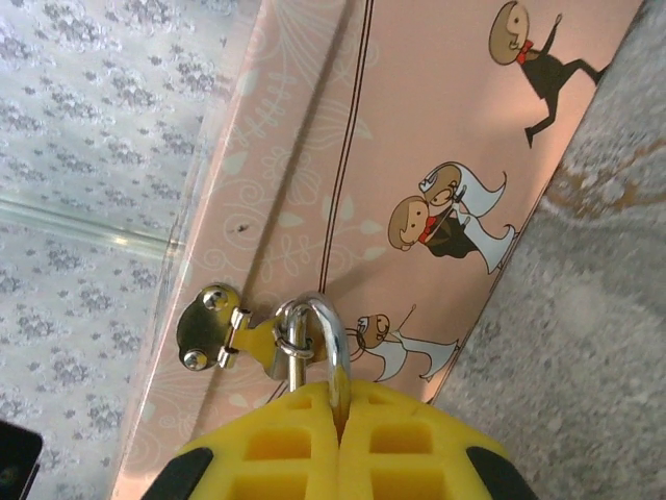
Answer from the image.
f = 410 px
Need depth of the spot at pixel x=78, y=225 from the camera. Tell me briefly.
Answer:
About 0.681 metres.
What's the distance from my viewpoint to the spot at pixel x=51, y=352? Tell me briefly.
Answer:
0.594 metres from the camera.
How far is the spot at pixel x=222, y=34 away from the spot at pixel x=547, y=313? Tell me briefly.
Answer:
approx 0.420 metres
